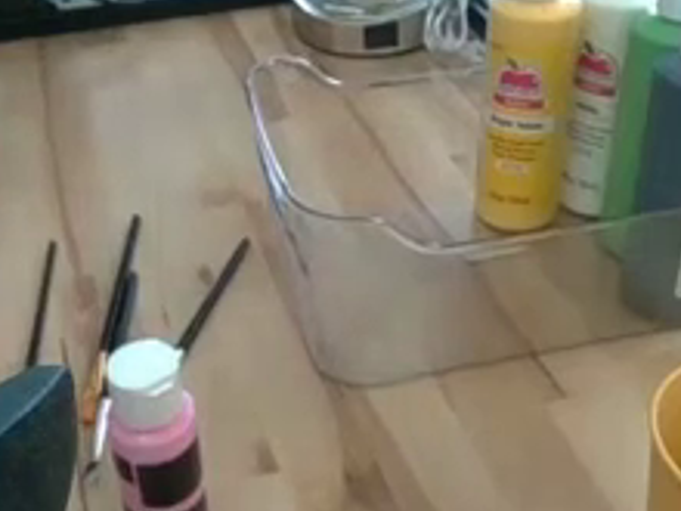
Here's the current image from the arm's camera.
Of point (x=639, y=500) and point (x=177, y=29), the more distant from the viewpoint is point (x=177, y=29).
As the crow flies, point (x=177, y=29) to point (x=462, y=283) is 47.8 centimetres.
Of point (x=462, y=283) and point (x=242, y=51), the more distant from the viewpoint is point (x=242, y=51).
